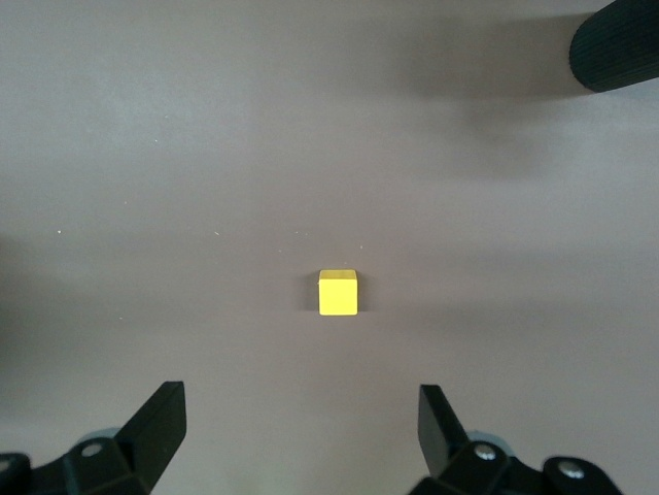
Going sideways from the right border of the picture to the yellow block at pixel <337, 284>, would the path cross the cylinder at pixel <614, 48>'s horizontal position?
Yes
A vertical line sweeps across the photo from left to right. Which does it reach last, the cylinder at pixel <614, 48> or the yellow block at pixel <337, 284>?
The cylinder
